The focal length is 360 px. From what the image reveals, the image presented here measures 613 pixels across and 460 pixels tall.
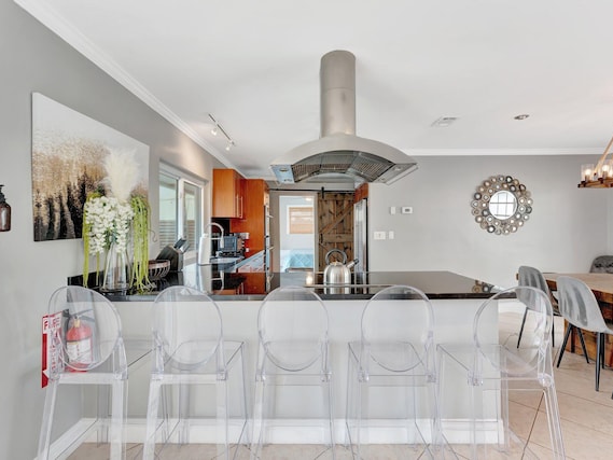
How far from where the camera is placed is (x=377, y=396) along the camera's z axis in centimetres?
218

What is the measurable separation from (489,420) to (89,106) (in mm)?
3119

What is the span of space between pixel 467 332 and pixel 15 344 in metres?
2.38

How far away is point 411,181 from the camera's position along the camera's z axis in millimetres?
5326

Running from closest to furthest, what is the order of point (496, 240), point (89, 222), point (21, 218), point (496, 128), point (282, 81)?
1. point (21, 218)
2. point (89, 222)
3. point (282, 81)
4. point (496, 128)
5. point (496, 240)

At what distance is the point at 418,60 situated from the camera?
2470mm

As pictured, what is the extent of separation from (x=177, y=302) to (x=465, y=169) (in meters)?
4.76

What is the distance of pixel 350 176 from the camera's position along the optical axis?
119 inches

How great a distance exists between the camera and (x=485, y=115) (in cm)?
372

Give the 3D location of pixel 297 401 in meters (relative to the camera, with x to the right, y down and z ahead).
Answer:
(-0.05, 1.03, 2.19)

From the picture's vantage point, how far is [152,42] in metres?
2.21

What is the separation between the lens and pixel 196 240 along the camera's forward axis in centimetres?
501

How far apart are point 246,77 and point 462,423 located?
8.92ft

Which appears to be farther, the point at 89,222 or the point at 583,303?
the point at 583,303

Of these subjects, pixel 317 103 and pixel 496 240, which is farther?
pixel 496 240

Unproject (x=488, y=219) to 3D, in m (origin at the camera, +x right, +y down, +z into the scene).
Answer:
(2.64, -0.16, 5.29)

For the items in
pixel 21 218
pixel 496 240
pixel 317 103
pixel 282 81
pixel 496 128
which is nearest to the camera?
pixel 21 218

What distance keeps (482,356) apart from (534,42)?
1.90 m

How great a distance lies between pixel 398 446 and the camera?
2127 mm

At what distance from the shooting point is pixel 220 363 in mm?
1786

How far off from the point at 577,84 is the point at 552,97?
0.93 ft

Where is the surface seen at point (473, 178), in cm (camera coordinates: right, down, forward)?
(243, -75, 531)

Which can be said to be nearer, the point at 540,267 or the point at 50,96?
the point at 50,96
